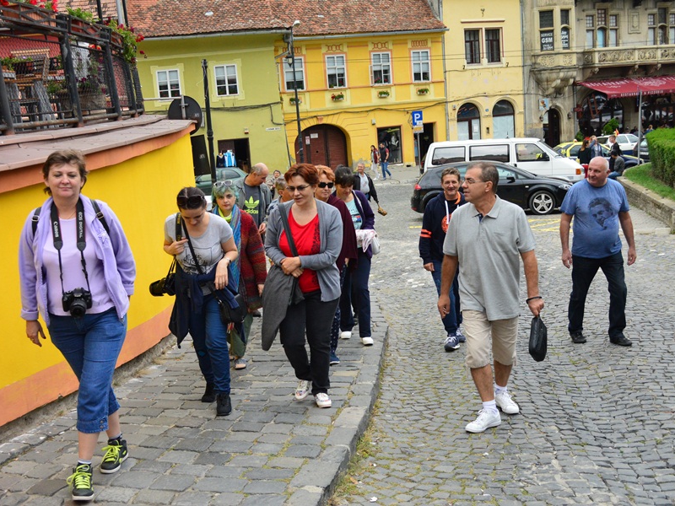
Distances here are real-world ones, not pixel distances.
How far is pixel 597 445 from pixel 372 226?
3342 mm

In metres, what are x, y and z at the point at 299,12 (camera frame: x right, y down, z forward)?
(-1.96, -12.57, 42.78)

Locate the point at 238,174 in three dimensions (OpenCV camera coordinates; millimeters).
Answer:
(-3331, -2650, 27505)

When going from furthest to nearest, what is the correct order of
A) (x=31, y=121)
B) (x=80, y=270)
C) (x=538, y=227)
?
(x=538, y=227), (x=31, y=121), (x=80, y=270)

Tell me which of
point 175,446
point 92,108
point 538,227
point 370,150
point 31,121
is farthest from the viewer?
point 370,150

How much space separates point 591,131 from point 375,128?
44.4 feet

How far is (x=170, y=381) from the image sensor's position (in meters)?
6.90

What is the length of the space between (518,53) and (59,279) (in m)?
44.1

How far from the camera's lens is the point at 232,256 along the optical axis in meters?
5.74

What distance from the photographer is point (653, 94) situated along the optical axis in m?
47.1

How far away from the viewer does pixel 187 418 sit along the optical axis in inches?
228

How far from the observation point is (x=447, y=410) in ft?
20.9

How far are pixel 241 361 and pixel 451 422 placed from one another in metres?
2.23

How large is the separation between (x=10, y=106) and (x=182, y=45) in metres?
33.9

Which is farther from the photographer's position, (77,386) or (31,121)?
(31,121)

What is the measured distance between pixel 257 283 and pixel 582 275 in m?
3.19

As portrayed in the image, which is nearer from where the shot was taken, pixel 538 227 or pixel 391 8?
pixel 538 227

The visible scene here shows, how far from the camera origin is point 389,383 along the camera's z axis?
725 cm

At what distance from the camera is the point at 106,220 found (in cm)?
450

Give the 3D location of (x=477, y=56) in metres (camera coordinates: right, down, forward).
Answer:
(7.66, -10.71, 44.93)

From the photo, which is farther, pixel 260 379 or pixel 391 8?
pixel 391 8

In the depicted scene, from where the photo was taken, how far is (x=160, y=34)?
38.5 metres

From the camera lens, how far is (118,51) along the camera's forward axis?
10349 millimetres
